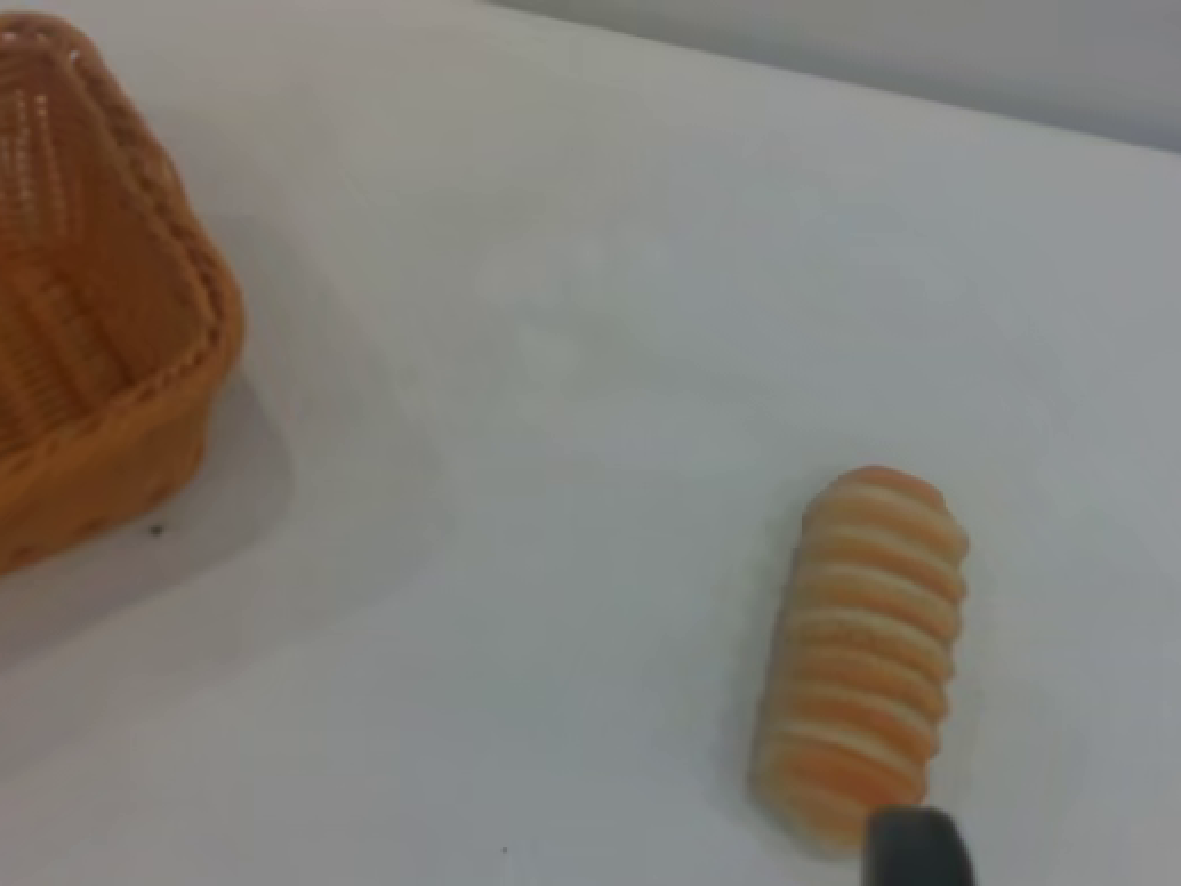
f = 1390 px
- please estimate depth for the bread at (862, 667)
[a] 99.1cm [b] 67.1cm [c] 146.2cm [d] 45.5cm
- d
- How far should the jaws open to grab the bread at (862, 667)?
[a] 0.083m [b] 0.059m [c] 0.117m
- b
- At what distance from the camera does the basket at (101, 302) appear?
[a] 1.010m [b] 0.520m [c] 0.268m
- b
